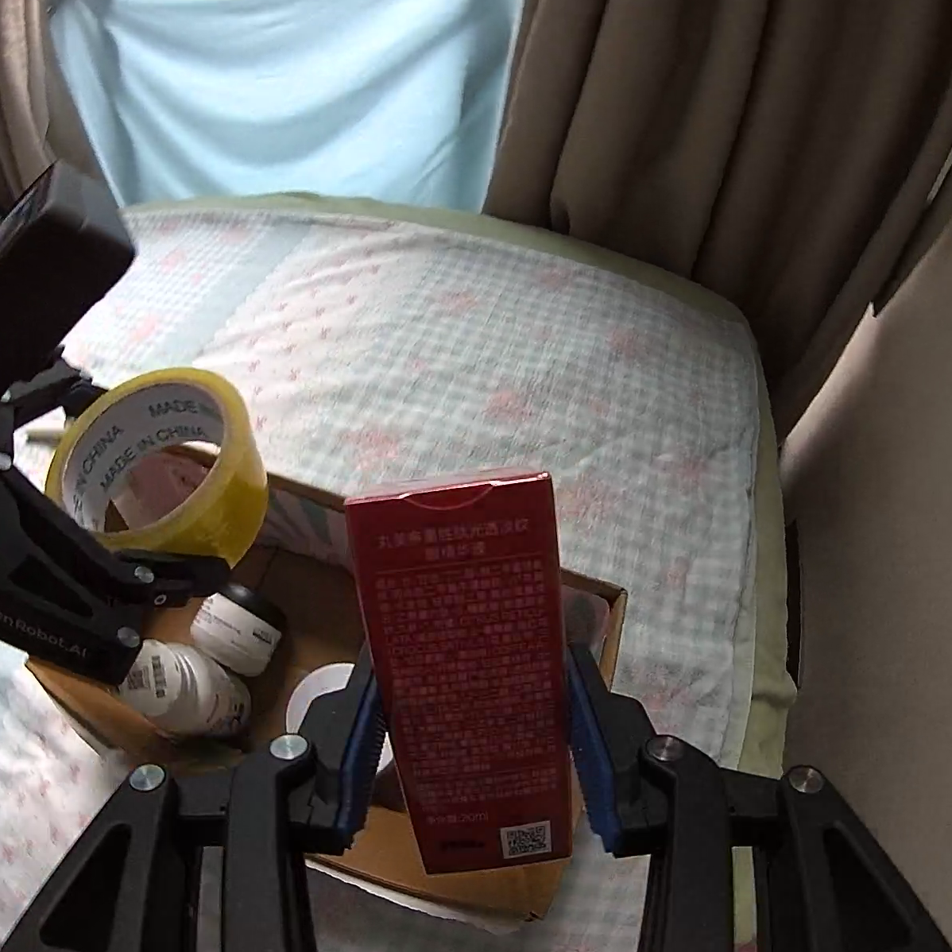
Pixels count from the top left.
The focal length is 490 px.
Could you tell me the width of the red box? Approx. 1.5 inches.
